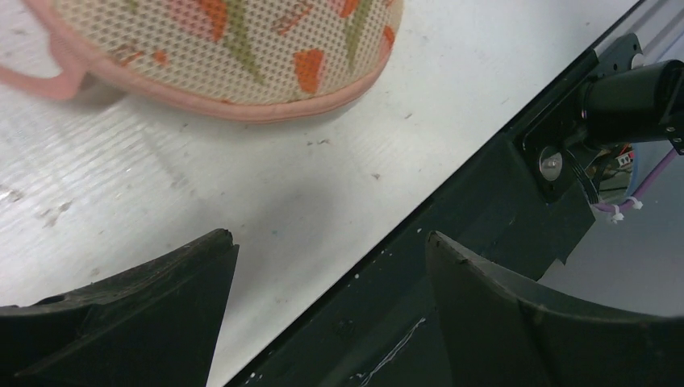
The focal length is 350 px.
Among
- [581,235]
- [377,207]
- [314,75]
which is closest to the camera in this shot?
[314,75]

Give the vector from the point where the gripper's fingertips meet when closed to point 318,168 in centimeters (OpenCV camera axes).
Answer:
(-0.9, -3.5, 7.0)

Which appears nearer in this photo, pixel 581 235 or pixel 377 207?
pixel 377 207

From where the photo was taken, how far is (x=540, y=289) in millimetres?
85

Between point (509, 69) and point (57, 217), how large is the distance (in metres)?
0.321

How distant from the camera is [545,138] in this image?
0.974 ft

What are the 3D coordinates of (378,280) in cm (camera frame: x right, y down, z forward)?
(2.7, 5.7, 24.0)

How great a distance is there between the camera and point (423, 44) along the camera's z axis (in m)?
0.249

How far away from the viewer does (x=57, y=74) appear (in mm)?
163

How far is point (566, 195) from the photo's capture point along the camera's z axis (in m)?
0.318

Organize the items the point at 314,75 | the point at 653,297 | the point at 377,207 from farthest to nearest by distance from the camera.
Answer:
the point at 653,297
the point at 377,207
the point at 314,75

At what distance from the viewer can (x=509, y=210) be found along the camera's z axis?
288 millimetres

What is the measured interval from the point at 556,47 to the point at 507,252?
18.9 cm

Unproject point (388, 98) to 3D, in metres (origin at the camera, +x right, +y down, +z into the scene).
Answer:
(0.033, -0.068, 0.238)

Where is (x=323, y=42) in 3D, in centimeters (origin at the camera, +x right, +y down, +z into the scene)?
(-0.8, -7.7, 17.1)

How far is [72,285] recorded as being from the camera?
16.8cm

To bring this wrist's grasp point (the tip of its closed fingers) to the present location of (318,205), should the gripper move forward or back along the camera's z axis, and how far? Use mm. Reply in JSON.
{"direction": "forward", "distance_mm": 71}

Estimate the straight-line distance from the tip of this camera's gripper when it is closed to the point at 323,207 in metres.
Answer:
0.073

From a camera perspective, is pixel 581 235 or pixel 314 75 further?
pixel 581 235

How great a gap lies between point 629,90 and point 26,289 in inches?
16.34

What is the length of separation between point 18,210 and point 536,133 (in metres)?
0.347

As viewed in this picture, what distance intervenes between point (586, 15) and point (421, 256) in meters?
0.284

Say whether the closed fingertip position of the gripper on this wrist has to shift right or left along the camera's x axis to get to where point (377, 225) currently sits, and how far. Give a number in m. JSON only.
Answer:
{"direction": "right", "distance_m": 0.030}

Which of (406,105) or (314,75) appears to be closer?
(314,75)

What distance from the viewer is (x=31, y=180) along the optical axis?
16.0cm

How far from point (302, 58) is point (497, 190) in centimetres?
19.5

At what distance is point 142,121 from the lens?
0.178 m
